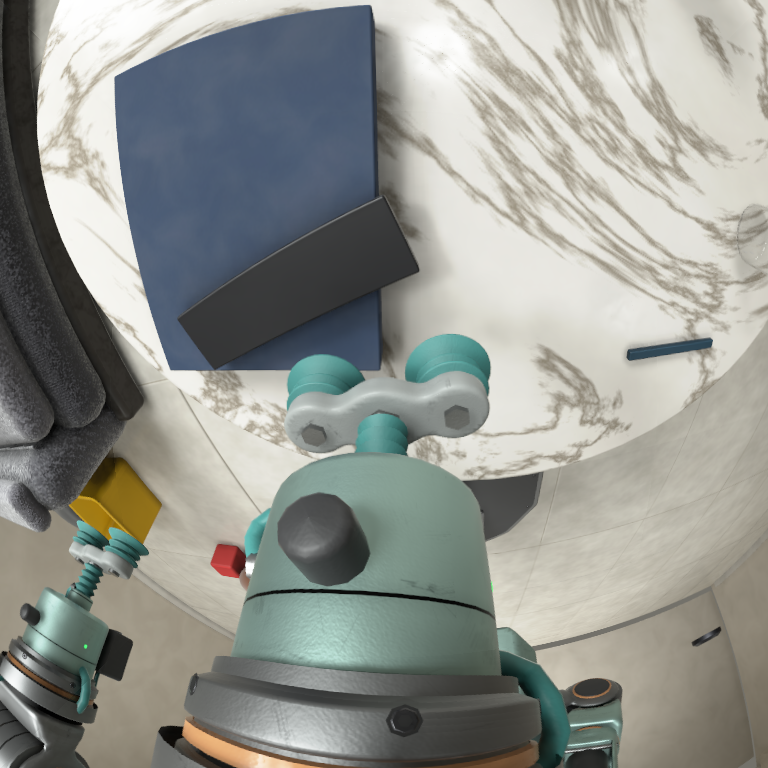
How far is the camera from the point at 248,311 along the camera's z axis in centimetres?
25.6

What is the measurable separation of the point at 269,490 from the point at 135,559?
3.786 ft

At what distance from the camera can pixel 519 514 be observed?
2.813 feet

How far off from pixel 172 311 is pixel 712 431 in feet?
5.810

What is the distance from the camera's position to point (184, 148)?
7.64 inches

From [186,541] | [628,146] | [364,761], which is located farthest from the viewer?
[186,541]

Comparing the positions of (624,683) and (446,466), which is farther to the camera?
(624,683)

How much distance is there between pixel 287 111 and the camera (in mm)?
184

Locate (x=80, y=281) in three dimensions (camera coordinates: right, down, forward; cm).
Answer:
(-91.5, -30.9, 73.7)

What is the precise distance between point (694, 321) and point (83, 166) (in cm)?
69.2

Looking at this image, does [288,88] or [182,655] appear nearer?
[288,88]

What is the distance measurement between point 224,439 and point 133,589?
2.354 m

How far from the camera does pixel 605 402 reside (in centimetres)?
35.5

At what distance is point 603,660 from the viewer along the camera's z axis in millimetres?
2714

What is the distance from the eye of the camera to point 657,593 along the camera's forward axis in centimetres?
222.4

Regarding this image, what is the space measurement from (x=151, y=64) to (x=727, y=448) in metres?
2.117

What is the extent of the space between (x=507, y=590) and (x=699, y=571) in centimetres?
243.2

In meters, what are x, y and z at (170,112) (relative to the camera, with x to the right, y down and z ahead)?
(-0.165, -0.210, 0.175)

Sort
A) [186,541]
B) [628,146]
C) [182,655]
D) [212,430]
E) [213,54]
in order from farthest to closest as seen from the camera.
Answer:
[182,655] > [186,541] > [212,430] > [628,146] > [213,54]

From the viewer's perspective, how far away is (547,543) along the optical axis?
143.3cm

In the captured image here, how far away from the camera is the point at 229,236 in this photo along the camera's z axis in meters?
0.238

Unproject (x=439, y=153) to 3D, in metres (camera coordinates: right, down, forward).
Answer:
(0.043, -0.179, 0.228)
